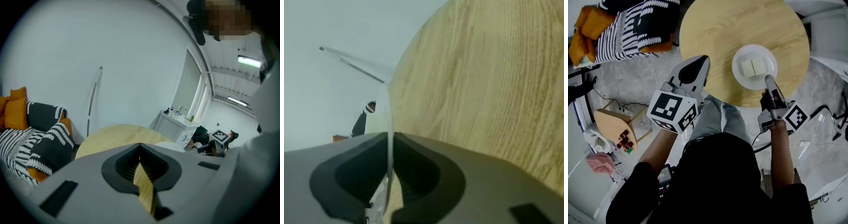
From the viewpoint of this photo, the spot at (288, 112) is 91.1 centimeters away.
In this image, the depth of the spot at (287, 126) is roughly 107.3 centimeters.
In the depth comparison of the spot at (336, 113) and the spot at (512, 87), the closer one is the spot at (512, 87).
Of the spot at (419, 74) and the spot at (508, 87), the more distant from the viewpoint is the spot at (419, 74).
